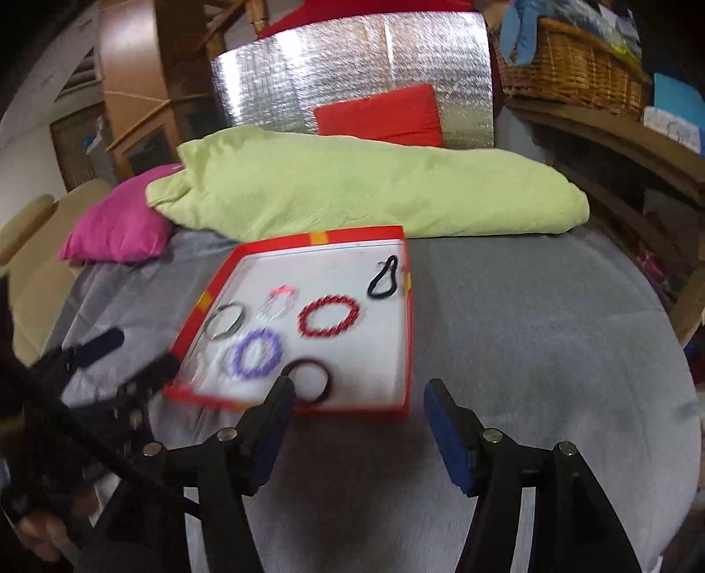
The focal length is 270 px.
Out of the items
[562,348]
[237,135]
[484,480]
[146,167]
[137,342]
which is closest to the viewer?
[484,480]

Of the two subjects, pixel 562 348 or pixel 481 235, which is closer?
pixel 562 348

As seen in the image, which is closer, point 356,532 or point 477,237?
point 356,532

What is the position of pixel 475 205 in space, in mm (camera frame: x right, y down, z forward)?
(174, -154, 349)

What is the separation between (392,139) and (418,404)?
2.654 feet

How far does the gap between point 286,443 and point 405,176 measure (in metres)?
0.382

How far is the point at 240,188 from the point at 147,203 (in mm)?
296

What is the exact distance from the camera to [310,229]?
0.426 meters

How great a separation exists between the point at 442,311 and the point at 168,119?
1058mm

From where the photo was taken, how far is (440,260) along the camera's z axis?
34.9 centimetres

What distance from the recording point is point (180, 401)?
0.800ft

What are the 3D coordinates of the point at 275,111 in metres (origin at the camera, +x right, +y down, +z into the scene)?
(-0.305, -0.745, 0.776)

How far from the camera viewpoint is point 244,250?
41.5 cm

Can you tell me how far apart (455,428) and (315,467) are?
0.487 feet

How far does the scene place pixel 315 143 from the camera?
1.336 feet

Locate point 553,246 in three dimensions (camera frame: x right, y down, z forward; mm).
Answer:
(312, -102, 339)

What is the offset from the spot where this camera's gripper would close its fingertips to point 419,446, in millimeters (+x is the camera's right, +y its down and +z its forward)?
(47, 68, 56)

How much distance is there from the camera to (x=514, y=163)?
1.131 feet

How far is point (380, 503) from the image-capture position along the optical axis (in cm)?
15.8

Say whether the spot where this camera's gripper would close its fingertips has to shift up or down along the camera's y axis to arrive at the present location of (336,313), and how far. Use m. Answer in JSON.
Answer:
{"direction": "up", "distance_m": 0.034}

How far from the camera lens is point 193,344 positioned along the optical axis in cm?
29.9

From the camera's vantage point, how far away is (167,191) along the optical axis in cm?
43.7

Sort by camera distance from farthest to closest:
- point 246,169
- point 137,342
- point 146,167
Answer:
point 146,167, point 246,169, point 137,342

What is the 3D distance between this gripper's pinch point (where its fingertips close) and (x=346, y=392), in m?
0.104

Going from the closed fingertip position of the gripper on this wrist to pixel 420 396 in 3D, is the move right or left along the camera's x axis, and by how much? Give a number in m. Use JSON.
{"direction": "right", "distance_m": 0.053}

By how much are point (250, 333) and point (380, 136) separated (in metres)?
0.762

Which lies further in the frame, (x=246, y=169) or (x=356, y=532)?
(x=246, y=169)
